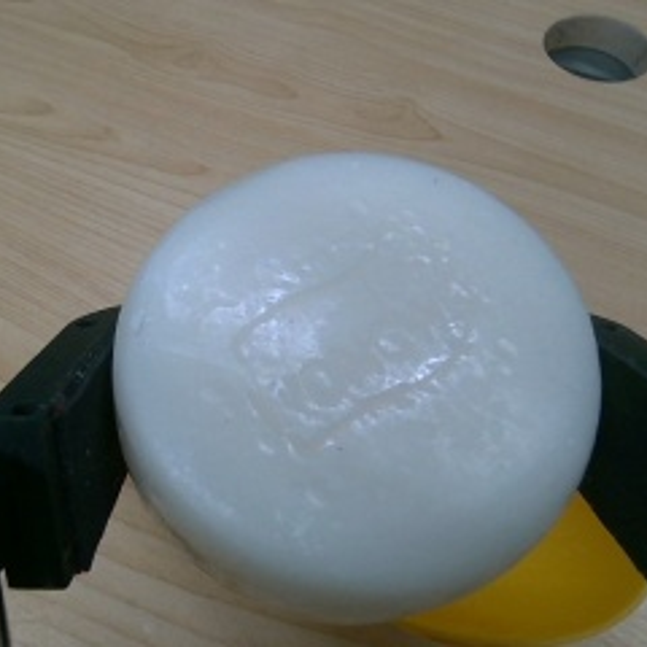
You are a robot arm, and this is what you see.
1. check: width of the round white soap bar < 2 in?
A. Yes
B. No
B
